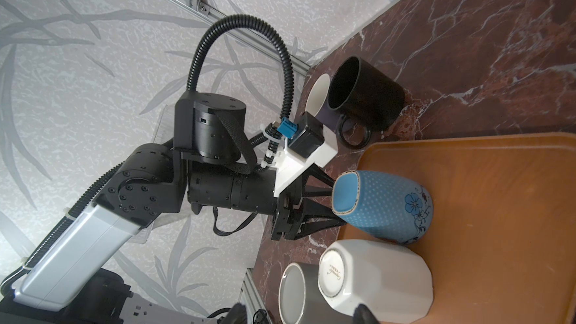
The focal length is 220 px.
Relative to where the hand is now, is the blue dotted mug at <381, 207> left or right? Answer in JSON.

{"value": "right"}

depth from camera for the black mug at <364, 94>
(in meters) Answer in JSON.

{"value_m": 0.329}

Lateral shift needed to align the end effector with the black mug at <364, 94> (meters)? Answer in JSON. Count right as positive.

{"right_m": 0.107}

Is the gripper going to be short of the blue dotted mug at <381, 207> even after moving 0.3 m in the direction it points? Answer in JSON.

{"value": false}

